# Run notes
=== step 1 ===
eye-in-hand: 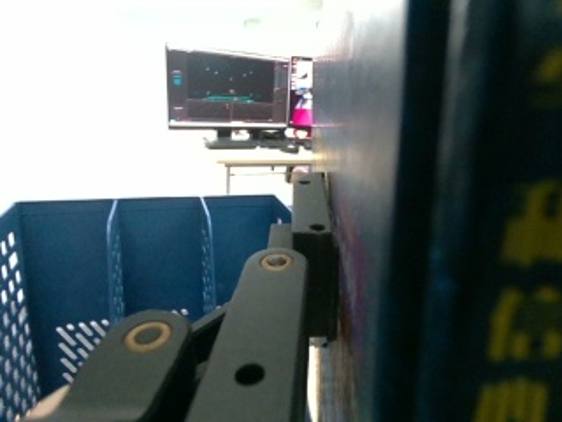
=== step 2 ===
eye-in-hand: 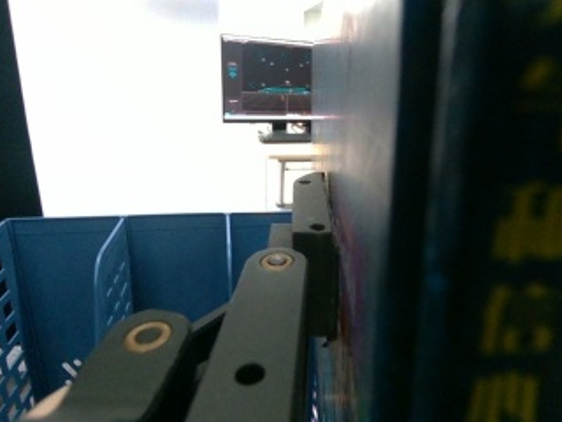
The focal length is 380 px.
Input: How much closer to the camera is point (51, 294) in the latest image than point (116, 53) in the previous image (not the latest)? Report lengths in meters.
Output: 2.44 meters
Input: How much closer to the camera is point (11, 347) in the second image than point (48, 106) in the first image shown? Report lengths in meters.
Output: 2.36 meters
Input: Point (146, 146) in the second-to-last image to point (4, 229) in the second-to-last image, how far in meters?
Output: 2.82 meters
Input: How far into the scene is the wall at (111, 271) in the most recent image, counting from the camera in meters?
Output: 0.28 meters
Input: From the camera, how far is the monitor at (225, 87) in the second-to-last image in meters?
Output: 1.81 meters
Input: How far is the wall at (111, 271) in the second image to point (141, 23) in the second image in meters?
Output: 1.60 meters
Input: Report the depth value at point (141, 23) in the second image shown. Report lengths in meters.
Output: 1.59 meters
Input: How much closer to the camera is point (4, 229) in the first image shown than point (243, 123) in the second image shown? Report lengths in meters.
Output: 1.42 meters
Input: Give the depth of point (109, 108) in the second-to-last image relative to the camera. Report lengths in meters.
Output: 2.85 meters
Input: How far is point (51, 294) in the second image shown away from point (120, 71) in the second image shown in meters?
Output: 1.49 meters
